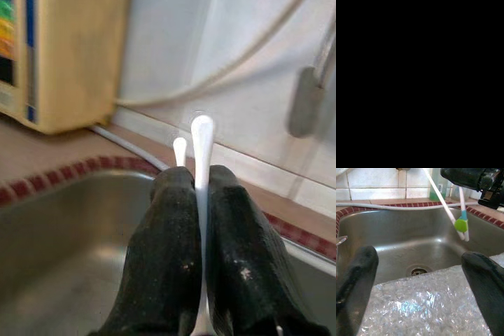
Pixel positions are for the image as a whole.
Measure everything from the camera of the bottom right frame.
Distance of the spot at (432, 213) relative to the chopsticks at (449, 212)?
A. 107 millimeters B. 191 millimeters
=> B.
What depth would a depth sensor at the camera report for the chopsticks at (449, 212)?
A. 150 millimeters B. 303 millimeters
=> B.
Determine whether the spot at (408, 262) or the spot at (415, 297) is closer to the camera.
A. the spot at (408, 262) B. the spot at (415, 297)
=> B.
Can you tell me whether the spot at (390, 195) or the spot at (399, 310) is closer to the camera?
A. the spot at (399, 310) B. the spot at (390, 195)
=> A.
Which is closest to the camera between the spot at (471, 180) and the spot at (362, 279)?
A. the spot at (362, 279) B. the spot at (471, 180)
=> A.
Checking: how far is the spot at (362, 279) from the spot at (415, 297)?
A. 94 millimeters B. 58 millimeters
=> B.
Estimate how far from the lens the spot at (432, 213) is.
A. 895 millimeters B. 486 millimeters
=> B.
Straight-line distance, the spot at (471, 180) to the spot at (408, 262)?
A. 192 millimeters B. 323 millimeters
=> B.
